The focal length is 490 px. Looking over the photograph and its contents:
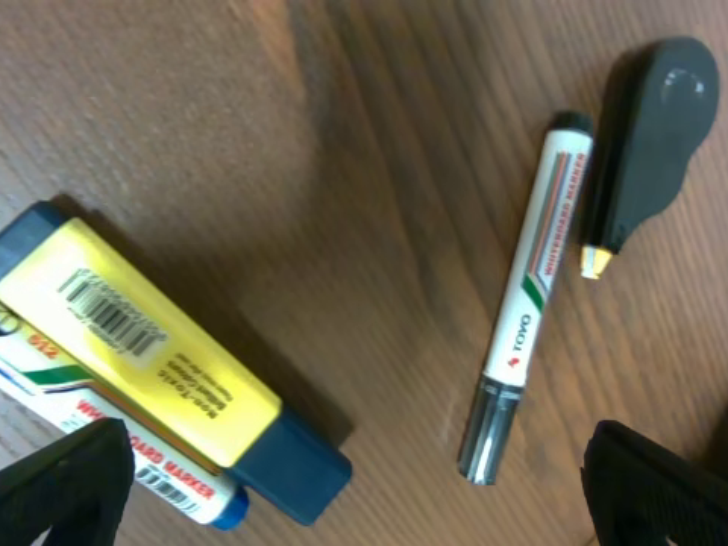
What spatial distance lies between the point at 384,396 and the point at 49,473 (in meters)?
0.116

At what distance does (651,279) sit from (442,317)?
111mm

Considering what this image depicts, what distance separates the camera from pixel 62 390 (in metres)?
0.119

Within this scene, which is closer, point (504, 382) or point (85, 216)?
point (85, 216)

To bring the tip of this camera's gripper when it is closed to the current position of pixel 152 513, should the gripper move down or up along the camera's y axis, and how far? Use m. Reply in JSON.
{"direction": "down", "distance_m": 0.039}

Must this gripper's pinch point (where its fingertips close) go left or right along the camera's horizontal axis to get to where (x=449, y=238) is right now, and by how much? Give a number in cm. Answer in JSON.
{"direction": "right", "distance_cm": 3.3}

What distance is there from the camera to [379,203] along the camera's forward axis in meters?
0.163

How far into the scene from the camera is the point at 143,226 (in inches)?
5.31

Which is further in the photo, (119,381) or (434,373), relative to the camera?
(434,373)

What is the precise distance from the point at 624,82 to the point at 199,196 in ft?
0.567

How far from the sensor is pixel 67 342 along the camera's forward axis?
117 millimetres

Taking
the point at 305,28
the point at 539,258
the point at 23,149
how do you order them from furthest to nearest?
the point at 539,258 → the point at 305,28 → the point at 23,149

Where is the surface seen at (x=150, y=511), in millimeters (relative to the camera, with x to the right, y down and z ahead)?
(-64, 72, 146)

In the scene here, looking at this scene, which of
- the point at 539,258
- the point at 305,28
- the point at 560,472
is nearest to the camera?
the point at 305,28

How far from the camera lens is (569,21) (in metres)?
0.186

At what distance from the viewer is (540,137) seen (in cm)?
18.6

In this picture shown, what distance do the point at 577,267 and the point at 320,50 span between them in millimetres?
132

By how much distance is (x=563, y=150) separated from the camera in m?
0.175

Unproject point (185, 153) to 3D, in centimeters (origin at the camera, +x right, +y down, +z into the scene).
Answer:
(-5.0, -3.3, 13.7)

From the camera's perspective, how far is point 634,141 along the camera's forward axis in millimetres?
184

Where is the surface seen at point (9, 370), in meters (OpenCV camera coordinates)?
(-0.084, 0.023, 0.113)

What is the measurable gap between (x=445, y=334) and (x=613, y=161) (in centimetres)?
9.3

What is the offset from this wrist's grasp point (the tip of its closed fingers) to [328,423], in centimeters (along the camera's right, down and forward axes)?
(-0.9, 1.7, 7.1)

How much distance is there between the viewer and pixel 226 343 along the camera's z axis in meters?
0.148

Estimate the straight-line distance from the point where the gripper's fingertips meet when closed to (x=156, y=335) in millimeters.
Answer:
61

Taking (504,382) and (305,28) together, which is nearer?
(305,28)
